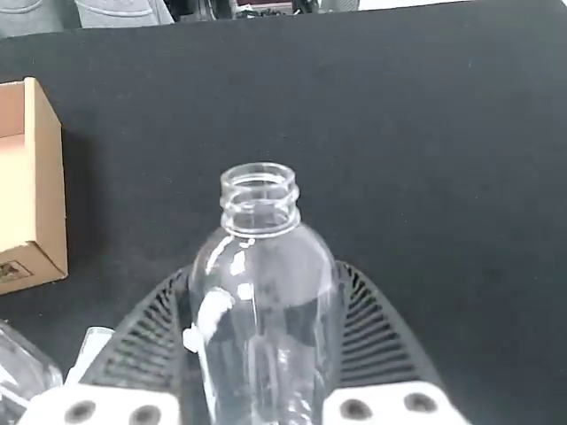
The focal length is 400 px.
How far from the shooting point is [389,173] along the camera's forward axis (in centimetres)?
31.5

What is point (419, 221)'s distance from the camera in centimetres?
29.3

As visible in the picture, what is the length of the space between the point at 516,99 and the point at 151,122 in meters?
0.32

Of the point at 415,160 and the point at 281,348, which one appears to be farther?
the point at 415,160

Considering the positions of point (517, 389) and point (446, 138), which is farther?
point (446, 138)

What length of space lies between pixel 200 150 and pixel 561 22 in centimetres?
39.4

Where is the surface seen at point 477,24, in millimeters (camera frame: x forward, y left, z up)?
(411, -204, 187)

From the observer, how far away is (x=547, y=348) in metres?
0.25

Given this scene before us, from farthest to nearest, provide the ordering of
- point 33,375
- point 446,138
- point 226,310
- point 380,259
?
point 446,138 → point 380,259 → point 33,375 → point 226,310

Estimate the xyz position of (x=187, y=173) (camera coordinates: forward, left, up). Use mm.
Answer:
(315, 71, 26)

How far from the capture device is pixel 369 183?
31.0 centimetres

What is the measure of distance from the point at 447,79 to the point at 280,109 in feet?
0.52

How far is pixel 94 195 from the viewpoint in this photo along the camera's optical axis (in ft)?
1.00

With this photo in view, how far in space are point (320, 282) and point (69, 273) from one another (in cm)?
21.3

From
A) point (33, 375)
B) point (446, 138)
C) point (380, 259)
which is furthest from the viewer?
point (446, 138)

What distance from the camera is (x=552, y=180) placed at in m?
0.31

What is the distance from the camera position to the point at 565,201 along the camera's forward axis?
0.30 metres

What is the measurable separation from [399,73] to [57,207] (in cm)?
30.7

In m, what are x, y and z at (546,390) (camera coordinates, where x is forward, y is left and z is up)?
(0.235, -0.158, -0.108)

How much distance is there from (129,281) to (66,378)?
66 mm

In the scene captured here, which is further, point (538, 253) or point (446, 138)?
point (446, 138)

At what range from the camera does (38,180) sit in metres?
0.26

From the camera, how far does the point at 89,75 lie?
37.4cm
